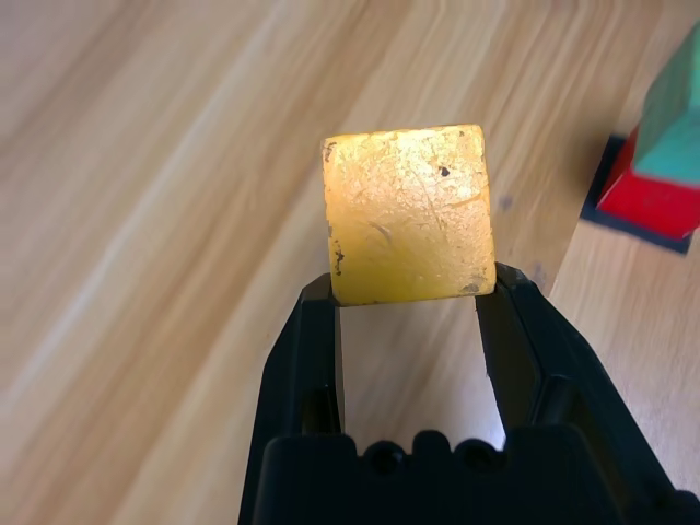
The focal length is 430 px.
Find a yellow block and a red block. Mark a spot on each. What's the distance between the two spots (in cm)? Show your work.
Yellow block: at (407, 190), depth ≈ 9.7 cm
Red block: at (660, 207), depth ≈ 18.8 cm
Offset across the image ≈ 12.4 cm
Depth offset = 18.8 − 9.7 = 9.1 cm
Straight-line distance = √(offset across the image² + depth offset²) = √(12.4² + 9.1²) = 15.4 cm
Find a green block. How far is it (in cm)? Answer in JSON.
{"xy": [667, 153], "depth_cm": 15.9}
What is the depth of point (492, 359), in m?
0.105
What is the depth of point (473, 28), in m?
0.262
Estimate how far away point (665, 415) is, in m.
0.179
